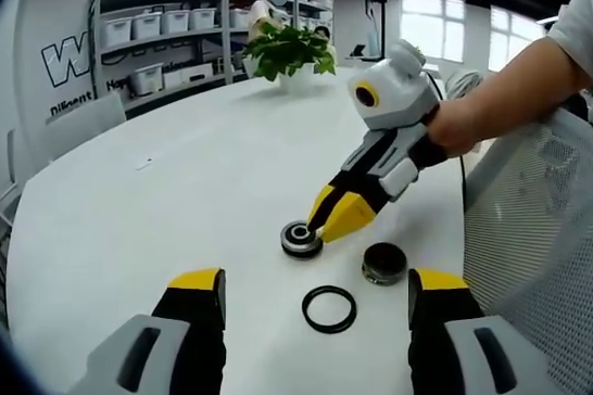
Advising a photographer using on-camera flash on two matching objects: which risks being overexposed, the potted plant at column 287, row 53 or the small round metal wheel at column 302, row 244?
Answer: the small round metal wheel
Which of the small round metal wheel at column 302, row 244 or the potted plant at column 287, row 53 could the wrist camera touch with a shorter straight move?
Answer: the small round metal wheel
